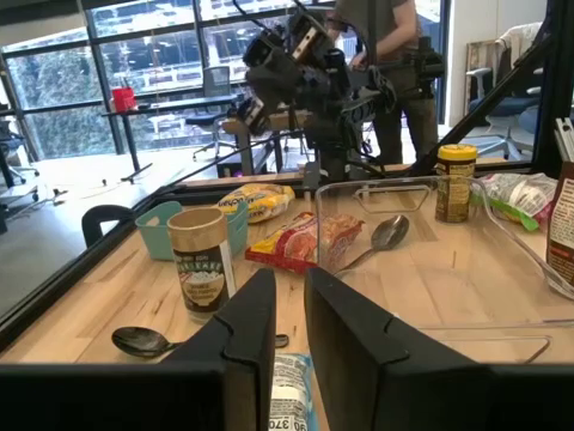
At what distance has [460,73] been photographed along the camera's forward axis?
3663 mm

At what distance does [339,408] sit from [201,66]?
4.52 meters

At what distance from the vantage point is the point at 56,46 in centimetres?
412.1

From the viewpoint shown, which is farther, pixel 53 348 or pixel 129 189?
pixel 129 189

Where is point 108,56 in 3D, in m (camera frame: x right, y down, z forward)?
(-1.985, -1.757, 4.153)

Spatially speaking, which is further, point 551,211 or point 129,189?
point 129,189

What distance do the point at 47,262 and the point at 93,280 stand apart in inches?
101.67

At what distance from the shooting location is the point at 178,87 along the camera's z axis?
13.995ft

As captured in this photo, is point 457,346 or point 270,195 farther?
point 270,195

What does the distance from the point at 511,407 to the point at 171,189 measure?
33.26 inches

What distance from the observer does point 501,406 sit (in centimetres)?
3.7

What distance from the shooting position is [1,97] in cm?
389.4

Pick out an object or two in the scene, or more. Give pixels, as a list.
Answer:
- person (380, 49)

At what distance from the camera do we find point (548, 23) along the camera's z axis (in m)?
0.64

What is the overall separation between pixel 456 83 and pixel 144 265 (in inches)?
150.56

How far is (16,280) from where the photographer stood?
242.4 cm

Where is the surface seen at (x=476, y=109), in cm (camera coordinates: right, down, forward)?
(32.5, -18.2, 69.2)

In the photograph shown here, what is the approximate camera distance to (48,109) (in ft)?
14.29
